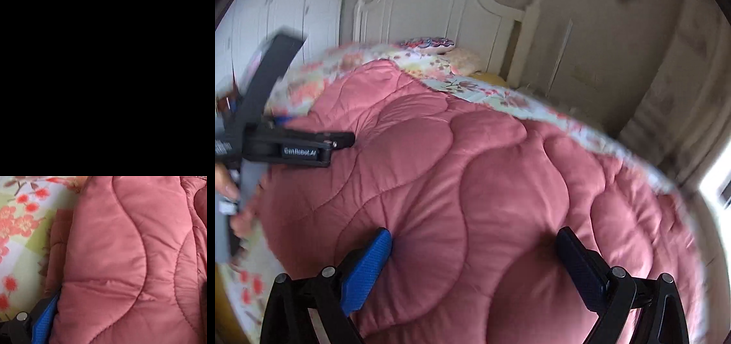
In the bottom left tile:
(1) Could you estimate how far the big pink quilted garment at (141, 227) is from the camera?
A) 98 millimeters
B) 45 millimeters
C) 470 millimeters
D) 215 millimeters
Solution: A
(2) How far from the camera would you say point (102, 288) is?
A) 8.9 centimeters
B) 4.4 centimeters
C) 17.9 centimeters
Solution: A
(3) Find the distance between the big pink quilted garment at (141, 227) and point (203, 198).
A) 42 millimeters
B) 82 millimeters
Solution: B
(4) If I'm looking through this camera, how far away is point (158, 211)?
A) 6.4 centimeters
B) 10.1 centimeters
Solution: B
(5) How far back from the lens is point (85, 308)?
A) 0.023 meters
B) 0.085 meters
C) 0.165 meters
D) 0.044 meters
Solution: B
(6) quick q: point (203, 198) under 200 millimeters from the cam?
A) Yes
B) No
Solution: A
